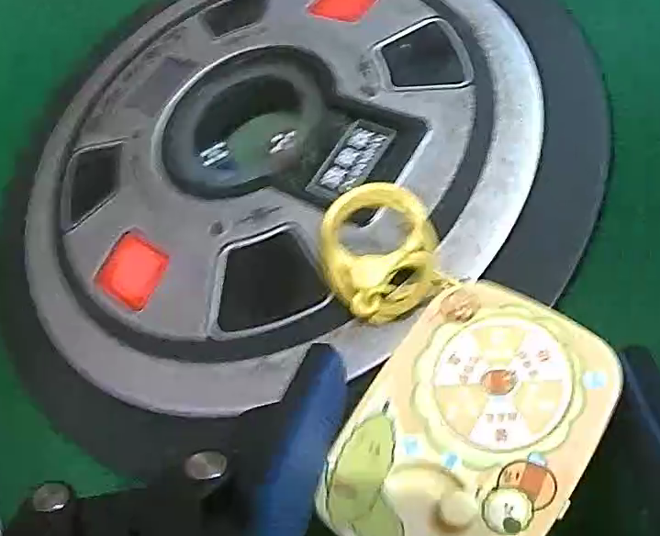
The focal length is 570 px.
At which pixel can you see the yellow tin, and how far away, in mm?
[472, 460], 95 mm

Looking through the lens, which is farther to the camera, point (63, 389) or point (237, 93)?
point (237, 93)

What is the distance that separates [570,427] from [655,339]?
4.8cm

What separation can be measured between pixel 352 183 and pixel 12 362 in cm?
13.8

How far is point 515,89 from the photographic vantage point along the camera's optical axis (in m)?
0.165

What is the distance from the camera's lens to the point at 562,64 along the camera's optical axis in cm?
16.5

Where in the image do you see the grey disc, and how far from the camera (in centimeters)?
(293,161), 17.6 centimeters

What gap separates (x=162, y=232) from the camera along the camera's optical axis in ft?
0.589

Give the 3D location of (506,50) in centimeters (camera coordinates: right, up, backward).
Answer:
(5.8, 7.4, -17.4)

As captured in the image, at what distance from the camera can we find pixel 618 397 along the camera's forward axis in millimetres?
93

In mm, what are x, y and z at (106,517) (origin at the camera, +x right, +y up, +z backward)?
(-37, -39, -79)

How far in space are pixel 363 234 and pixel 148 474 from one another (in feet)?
0.303

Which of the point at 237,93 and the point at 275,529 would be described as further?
the point at 237,93

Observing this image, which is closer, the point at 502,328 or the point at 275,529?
the point at 275,529

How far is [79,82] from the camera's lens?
238 millimetres

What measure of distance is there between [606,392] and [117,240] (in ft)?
0.513

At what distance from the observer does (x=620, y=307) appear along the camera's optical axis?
0.419ft

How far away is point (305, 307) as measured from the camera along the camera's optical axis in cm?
15.3

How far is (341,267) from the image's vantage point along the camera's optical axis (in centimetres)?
14.5
